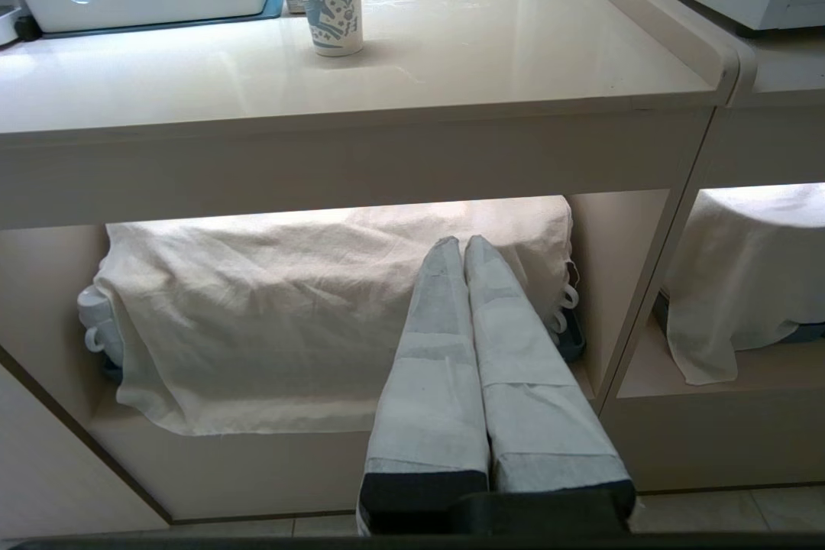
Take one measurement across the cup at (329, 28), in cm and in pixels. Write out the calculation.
Physical size ~ 5.3 cm
Edges: (310, 28), (361, 28)
Size in pixels = 361 - 310 = 51 px
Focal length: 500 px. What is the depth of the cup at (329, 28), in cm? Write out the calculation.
Distance = focal length * physical size / size in pixels = 500 * 5.3 / 51 = 52.0 cm
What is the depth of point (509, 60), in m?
0.496
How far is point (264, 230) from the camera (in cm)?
77.8
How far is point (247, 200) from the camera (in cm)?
48.8
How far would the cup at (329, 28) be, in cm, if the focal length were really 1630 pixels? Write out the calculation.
Distance = focal length * physical size / size in pixels = 1630 * 5.3 / 51 = 169.4 cm
